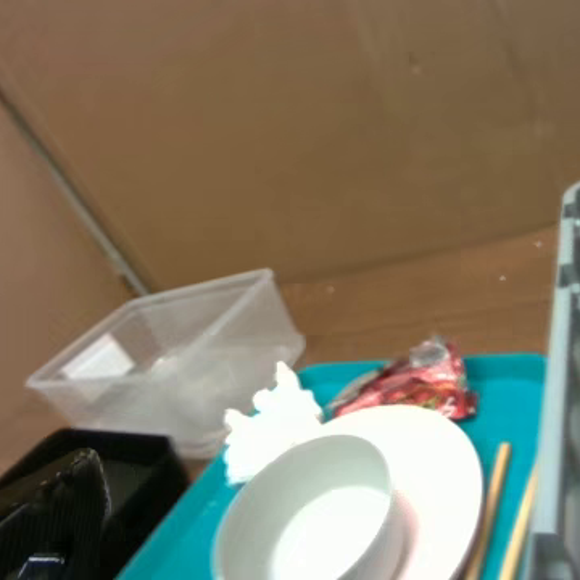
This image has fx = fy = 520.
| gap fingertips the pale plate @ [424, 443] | 28.9 cm |
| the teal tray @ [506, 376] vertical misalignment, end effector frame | Down 16.2 cm |
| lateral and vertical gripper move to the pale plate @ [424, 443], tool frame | Right 4.9 cm and down 18.3 cm |
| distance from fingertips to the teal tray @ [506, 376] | 33.8 cm |
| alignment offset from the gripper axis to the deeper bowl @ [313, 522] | Left 2.9 cm and down 22.5 cm |
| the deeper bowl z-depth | 35.9 cm |
